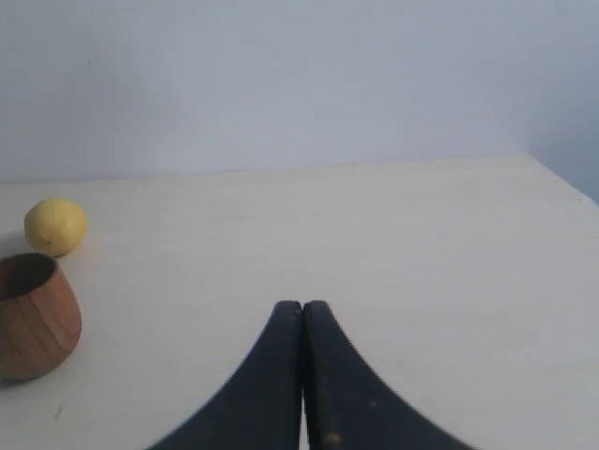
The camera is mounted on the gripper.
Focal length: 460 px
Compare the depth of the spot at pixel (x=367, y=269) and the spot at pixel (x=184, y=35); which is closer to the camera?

The spot at pixel (x=367, y=269)

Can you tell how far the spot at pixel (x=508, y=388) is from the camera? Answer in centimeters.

Approximately 34 centimetres

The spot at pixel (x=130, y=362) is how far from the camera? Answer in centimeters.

Approximately 37 centimetres

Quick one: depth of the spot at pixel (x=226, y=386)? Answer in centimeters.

Approximately 8 centimetres

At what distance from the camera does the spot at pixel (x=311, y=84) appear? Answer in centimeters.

Approximately 64 centimetres

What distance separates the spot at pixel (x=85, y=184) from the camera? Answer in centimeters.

Approximately 67 centimetres

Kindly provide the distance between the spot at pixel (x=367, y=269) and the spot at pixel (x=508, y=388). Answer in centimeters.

Approximately 17 centimetres

